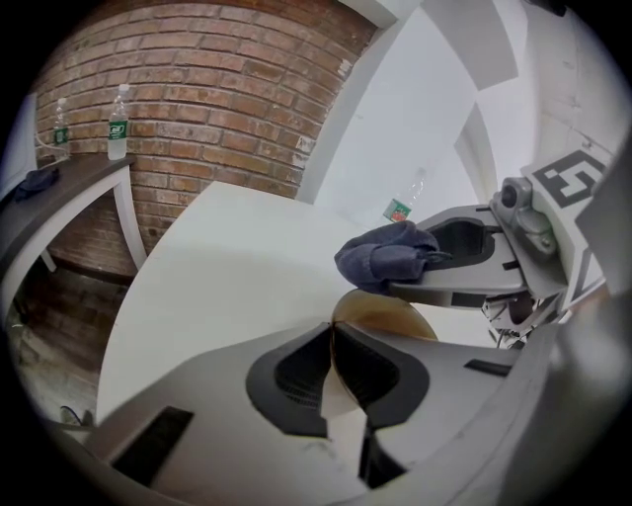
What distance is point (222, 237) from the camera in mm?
172

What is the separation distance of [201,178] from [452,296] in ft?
2.107

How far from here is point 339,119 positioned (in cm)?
33.1

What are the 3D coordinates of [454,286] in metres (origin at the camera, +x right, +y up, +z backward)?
(0.085, -0.023, -0.076)

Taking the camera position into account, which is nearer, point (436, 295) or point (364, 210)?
point (436, 295)

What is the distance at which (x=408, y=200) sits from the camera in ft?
1.157

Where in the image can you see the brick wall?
[228, 90]

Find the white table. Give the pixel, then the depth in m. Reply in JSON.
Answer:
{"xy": [218, 268], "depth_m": 0.139}

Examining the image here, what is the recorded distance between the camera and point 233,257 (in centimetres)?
15.8

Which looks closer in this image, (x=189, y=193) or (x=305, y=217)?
(x=305, y=217)

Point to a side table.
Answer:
(90, 183)

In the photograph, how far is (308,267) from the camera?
7.99 inches

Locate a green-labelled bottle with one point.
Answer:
(117, 122)

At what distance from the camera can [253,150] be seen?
0.402m

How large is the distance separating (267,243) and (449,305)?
8.40 inches

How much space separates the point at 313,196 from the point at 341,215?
9.8 cm

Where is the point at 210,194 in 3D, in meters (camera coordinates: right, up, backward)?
(-0.211, 0.105, -0.234)

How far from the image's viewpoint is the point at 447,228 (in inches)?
4.56

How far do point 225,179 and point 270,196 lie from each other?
0.250m

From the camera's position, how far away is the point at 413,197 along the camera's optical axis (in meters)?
0.346

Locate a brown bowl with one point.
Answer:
(387, 315)

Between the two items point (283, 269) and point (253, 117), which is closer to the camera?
point (283, 269)
